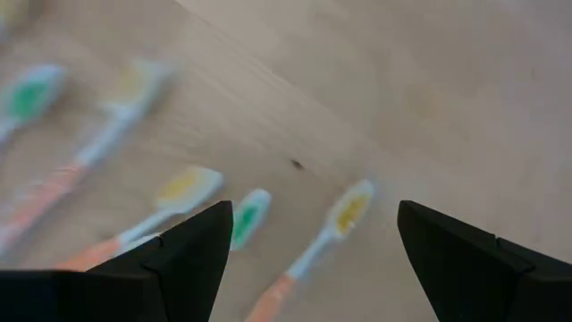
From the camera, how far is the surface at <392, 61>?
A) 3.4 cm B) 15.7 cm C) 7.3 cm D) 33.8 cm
B)
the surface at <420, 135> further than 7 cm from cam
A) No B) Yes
B)
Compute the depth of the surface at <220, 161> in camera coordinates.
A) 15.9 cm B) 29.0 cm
A)
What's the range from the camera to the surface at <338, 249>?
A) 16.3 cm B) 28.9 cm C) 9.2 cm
A)
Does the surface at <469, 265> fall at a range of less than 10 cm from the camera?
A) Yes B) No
A)
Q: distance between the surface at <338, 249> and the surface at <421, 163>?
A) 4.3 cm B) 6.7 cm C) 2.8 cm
B)
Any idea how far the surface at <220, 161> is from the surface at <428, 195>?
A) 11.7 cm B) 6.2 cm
A)
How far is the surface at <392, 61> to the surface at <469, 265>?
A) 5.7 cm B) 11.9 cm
B)
